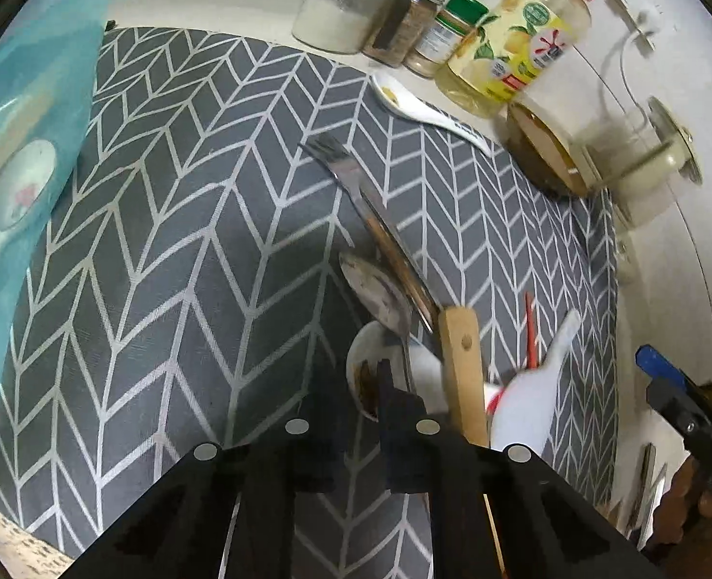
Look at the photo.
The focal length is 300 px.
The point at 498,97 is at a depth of 24.5cm.
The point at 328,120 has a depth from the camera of 17.3cm.
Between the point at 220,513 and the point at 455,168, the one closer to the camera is the point at 220,513.
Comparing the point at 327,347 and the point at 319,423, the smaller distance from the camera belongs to the point at 319,423.
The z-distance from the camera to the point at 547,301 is 20.2cm.
